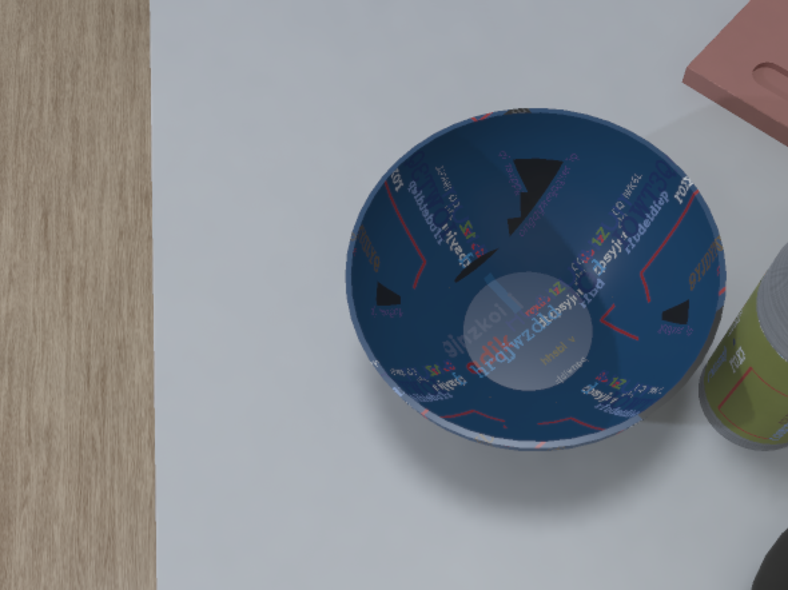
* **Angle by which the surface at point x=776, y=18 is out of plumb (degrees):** 90
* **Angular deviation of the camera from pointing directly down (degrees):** 26
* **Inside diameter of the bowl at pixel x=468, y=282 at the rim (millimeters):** 177
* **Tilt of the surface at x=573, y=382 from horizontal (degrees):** 43
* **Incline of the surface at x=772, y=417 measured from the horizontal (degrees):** 90
